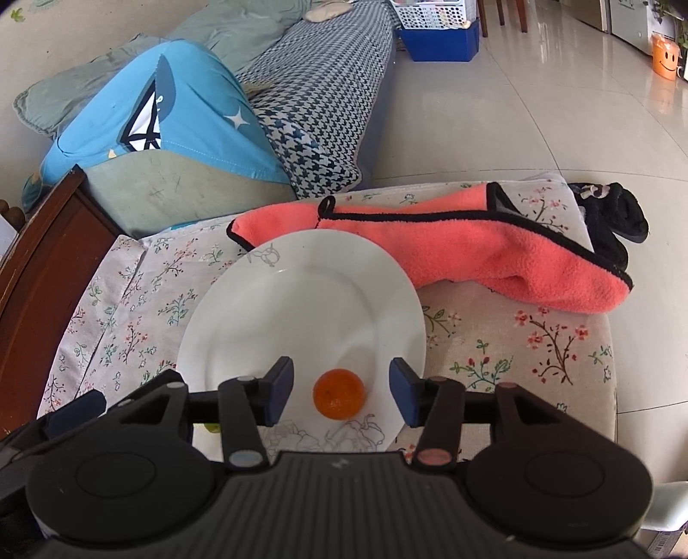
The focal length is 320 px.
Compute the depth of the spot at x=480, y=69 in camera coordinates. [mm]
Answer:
1078
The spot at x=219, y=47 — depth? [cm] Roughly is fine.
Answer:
77
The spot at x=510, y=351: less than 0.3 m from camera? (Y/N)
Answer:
Y
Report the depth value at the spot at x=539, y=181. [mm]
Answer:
245
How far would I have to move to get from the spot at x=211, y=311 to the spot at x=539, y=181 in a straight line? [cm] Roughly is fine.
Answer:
32
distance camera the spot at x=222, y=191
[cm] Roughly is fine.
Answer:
36
